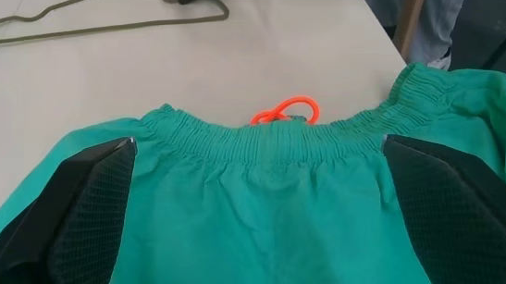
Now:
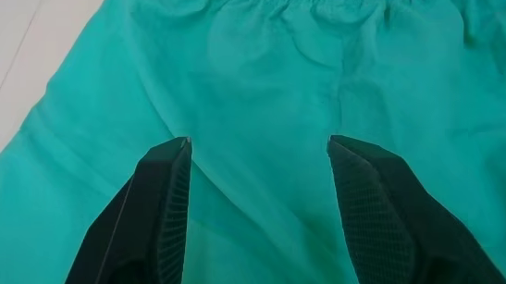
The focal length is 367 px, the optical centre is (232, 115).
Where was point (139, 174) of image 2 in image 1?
on the gripper
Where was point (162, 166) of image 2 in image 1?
on the gripper
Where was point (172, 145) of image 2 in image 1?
on the gripper
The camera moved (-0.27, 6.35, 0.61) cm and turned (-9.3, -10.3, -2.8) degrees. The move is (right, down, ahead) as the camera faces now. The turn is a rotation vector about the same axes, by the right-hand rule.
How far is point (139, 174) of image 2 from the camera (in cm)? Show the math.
In image 1: it moves with the camera, so can't triangulate
Depth: about 7.8 cm
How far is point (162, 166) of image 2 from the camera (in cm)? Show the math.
In image 1: it moves with the camera, so can't triangulate
Depth: about 8.0 cm
